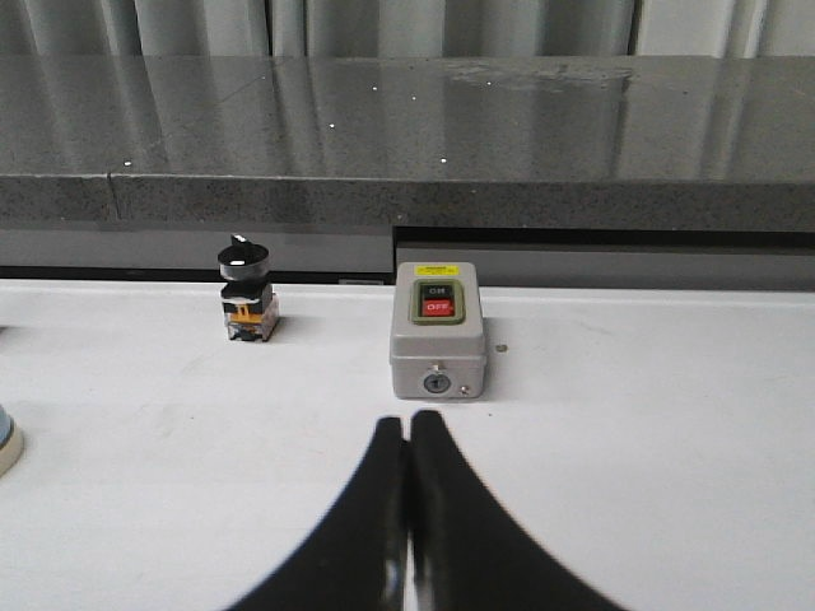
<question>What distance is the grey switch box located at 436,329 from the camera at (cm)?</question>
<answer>37.9 centimetres</answer>
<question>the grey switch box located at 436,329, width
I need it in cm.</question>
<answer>5.7 centimetres</answer>
